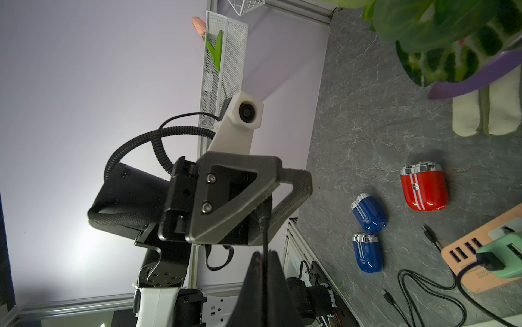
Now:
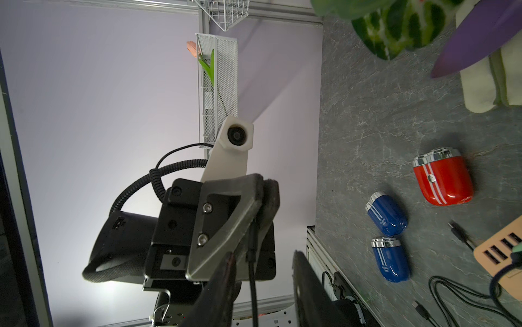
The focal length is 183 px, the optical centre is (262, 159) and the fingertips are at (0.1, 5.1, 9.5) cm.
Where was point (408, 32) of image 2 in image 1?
[444, 66]
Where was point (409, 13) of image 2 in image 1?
[447, 52]
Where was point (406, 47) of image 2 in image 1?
[440, 79]
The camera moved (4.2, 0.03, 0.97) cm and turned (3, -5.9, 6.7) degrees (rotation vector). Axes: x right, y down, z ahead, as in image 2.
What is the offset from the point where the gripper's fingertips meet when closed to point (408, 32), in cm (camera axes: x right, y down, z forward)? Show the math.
Match in image 1: (444, 66)
Lens distortion: small
Corrected for the turn = (444, 66) rotated by (-3, 5.9, -6.7) degrees = (466, 45)
Disparity in x = 466 - 408 = 58 px
Pixels from centre = 466 - 262 = 204 px
Depth = (focal length * move right - pixels from centre * move ahead) / disparity = (183 * 4.2 - 204 * 0.97) / 58 = (768.6 - 197.88) / 58 = 570.72 / 58 = 9.8 cm
Right of the camera ~ 7.9 cm
Down from the camera ~ -6.4 cm
Offset = (right, down, depth) - fingertips = (7.9, -6.4, 9.8) - (0.1, 5.1, 9.5) = (7.8, -11.5, 0.3) cm
If I closed now, would that point be between the fingertips? no
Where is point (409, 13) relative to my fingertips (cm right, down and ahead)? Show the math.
Match in image 1: (447, 52)
Lens distortion: small
Corrected for the turn = (447, 52) rotated by (-3, 5.9, -6.7) degrees = (467, 30)
Disparity in x = 467 - 409 = 58 px
Pixels from centre = 467 - 262 = 205 px
Depth = (focal length * move right - pixels from centre * move ahead) / disparity = (183 * 4.2 - 205 * 0.97) / 58 = (768.6 - 198.85) / 58 = 569.75 / 58 = 9.8 cm
Right of the camera ~ 7.9 cm
Down from the camera ~ -7.3 cm
Offset = (right, down, depth) - fingertips = (7.9, -7.3, 9.8) - (0.1, 5.1, 9.5) = (7.8, -12.4, 0.3) cm
If I closed now, would that point be between the fingertips? no
